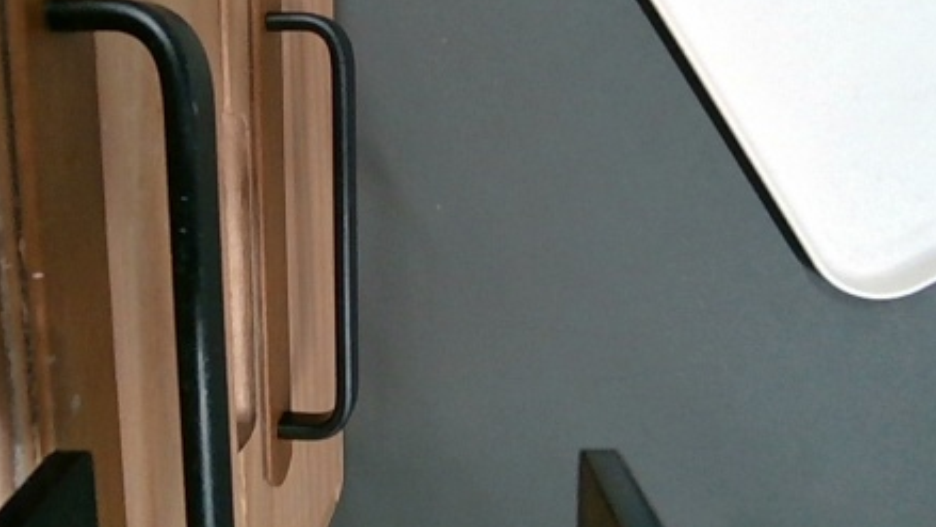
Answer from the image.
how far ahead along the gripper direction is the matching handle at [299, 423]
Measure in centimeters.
16.5 centimeters
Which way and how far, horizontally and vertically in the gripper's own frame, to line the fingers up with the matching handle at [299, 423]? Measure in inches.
left: 0.9 inches, then down: 2.5 inches
